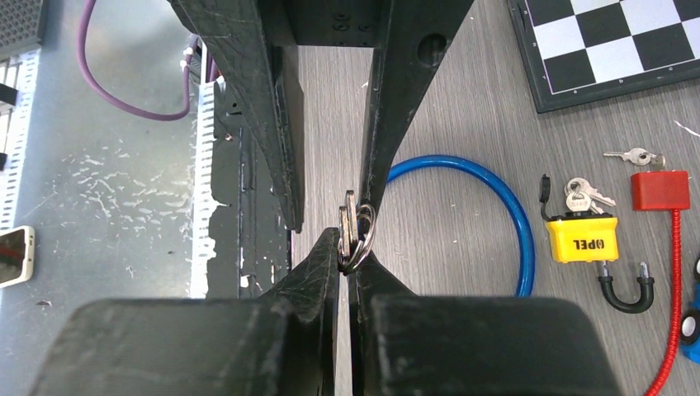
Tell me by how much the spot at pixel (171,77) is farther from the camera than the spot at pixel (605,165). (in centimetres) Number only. 18.3
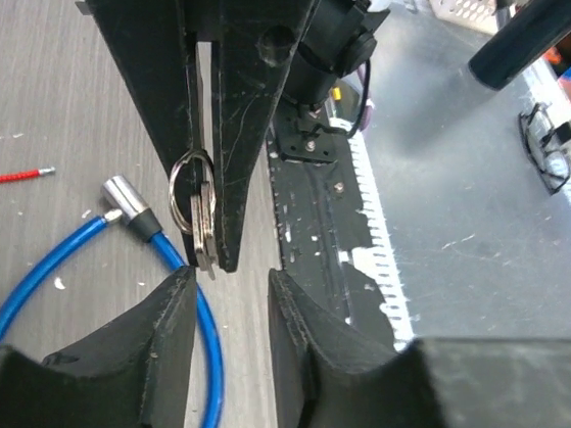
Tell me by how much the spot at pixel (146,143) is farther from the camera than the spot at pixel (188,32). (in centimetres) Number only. 32.0
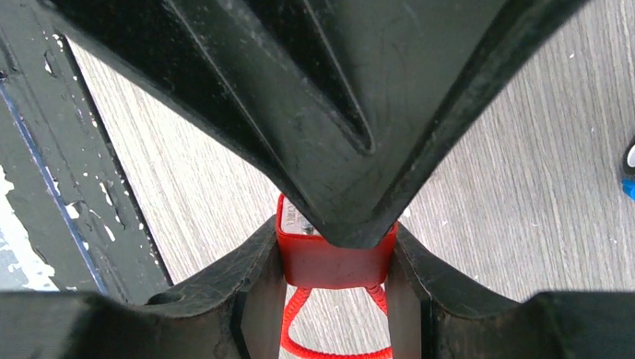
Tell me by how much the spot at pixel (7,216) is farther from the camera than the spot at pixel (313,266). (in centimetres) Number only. 21.7
